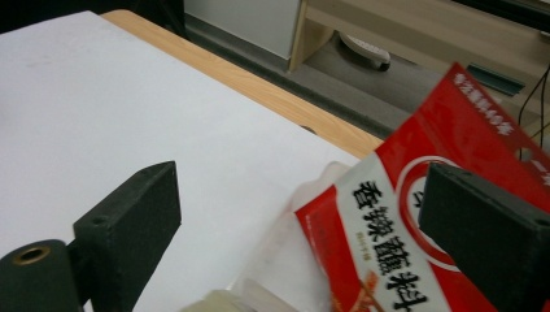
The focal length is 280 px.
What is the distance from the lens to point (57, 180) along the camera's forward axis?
33.3 cm

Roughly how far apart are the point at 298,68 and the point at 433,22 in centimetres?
74.8

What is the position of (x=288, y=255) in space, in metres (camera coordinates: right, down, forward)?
(0.016, 0.111, 0.312)

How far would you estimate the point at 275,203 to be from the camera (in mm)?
354

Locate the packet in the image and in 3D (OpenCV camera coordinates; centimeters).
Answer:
(417,248), at (10.4, 6.8, 20.5)

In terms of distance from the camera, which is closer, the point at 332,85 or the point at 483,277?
the point at 483,277

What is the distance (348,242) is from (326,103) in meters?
1.326

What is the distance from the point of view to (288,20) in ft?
4.774

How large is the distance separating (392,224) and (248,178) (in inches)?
7.77

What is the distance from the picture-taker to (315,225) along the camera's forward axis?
303 millimetres

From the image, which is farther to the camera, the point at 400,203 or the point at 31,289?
the point at 400,203

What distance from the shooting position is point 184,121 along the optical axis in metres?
0.425

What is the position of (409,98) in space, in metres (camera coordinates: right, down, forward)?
(0.792, -0.337, 1.650)

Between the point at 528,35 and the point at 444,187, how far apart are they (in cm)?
137.1

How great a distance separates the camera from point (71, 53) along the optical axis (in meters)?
0.494

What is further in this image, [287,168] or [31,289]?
[287,168]

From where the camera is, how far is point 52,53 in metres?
0.486

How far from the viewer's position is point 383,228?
23.0 centimetres
